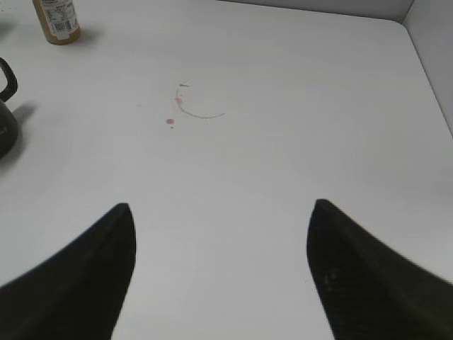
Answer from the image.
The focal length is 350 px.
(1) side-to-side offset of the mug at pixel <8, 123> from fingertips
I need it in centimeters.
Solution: 22.8 cm left
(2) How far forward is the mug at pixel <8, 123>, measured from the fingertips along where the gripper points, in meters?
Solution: roughly 0.267 m
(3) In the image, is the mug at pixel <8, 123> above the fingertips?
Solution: yes
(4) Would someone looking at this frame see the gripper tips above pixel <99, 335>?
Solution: yes
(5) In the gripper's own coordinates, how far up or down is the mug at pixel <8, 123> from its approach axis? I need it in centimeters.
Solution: 5.1 cm down
